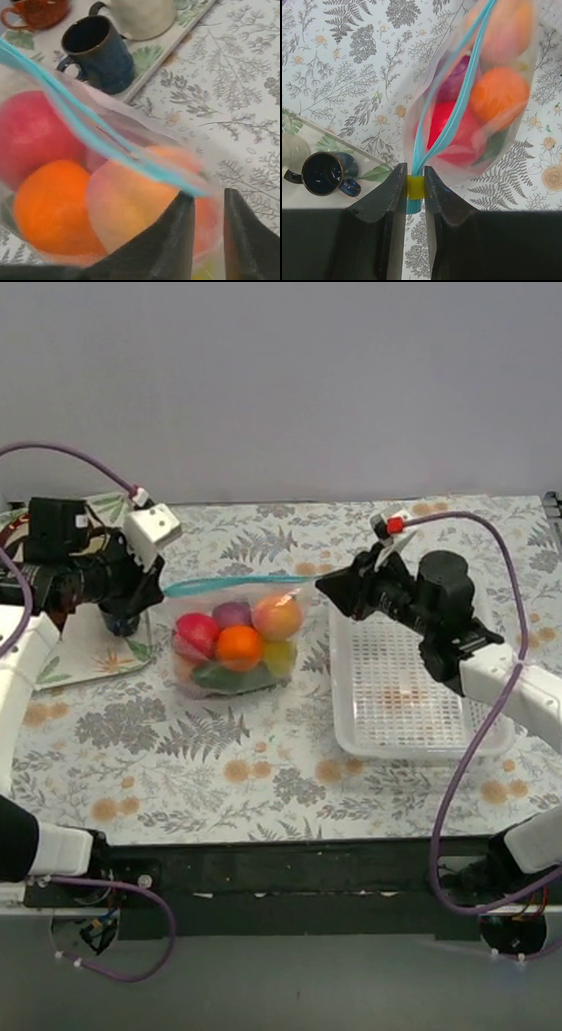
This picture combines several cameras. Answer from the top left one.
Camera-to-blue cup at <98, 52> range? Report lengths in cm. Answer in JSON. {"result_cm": 46.6}
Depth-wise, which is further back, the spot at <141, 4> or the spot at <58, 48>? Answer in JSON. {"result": "spot at <58, 48>"}
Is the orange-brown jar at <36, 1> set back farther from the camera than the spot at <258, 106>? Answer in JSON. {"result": true}
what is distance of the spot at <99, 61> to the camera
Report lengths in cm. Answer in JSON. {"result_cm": 47.7}
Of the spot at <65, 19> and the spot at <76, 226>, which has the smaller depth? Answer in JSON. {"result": "spot at <76, 226>"}
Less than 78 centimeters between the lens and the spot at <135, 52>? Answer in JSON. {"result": true}
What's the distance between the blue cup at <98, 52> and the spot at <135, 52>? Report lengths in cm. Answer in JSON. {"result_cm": 10.1}
